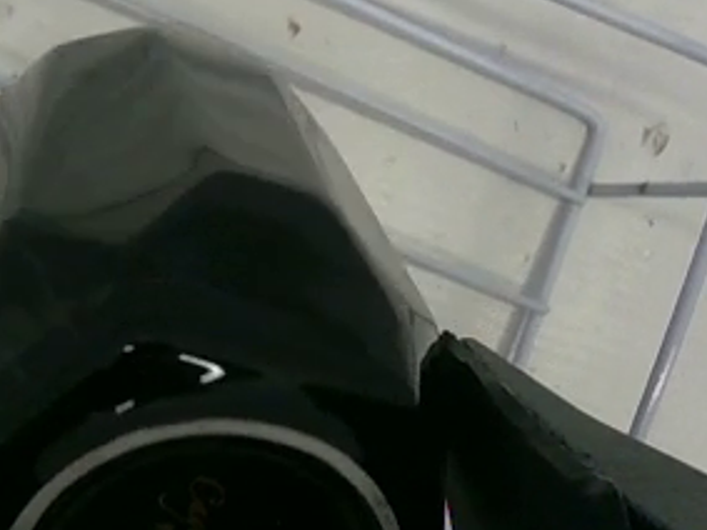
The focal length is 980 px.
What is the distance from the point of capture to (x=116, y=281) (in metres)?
0.113

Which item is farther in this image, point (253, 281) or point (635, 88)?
point (635, 88)

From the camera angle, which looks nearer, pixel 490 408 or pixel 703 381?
pixel 490 408

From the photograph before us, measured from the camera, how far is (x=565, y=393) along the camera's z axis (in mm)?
259

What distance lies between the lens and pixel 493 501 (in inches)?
4.76

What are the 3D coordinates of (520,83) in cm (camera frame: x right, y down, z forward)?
(4.2, -4.6, 25.5)

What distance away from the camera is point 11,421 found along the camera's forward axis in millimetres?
105

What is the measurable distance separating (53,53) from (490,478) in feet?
0.485

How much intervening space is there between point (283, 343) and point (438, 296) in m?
0.140

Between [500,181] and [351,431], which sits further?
[500,181]

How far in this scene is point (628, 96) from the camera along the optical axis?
26.2cm

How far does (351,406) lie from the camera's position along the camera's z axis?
0.114 metres

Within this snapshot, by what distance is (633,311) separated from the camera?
0.860ft

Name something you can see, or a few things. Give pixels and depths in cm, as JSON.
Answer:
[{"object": "black faceted mug", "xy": [161, 233], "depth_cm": 12.2}]

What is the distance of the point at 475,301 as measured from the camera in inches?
9.95

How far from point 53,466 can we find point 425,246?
15.7cm

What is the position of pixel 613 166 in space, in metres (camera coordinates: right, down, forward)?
(0.066, -0.026, 0.261)

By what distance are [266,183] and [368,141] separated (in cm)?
10.9
